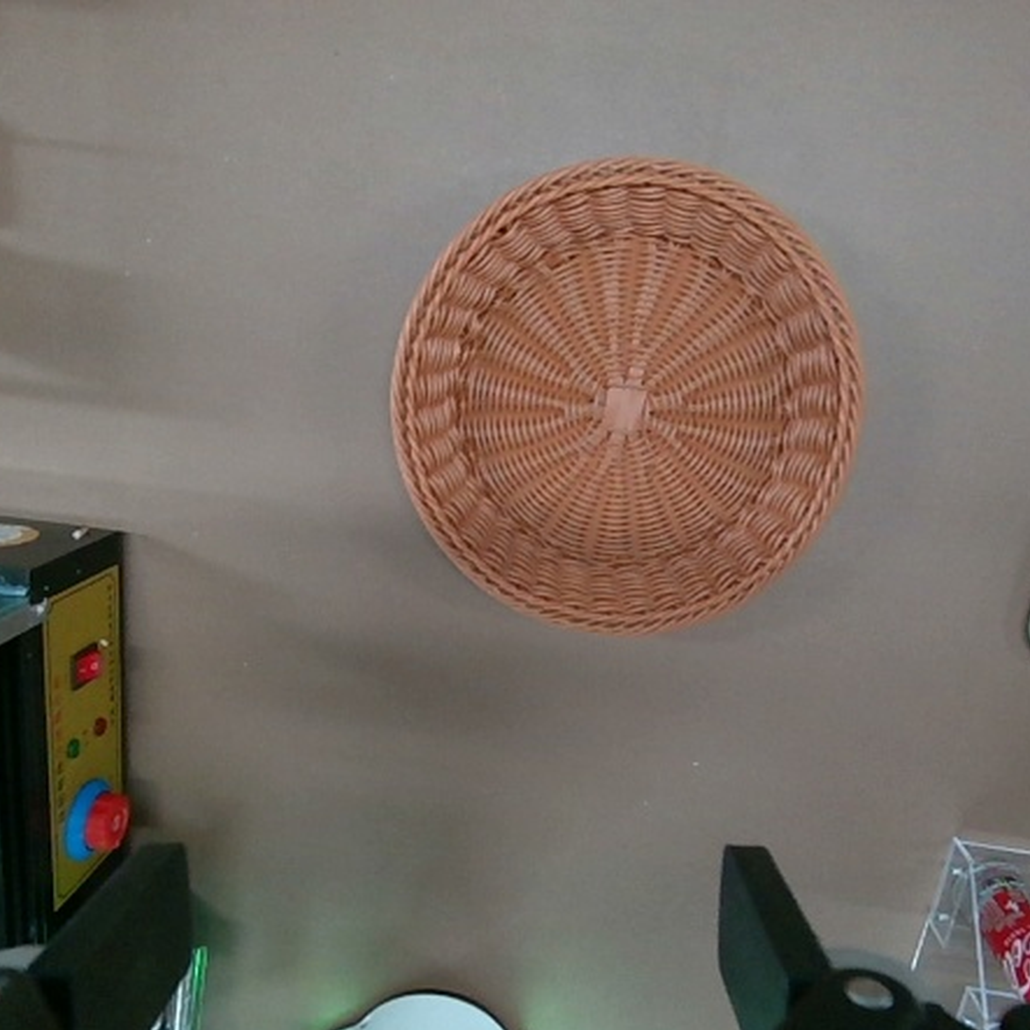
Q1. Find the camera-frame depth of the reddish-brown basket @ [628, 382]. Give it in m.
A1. ~0.602 m

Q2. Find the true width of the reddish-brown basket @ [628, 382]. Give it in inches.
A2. ~11.4 in

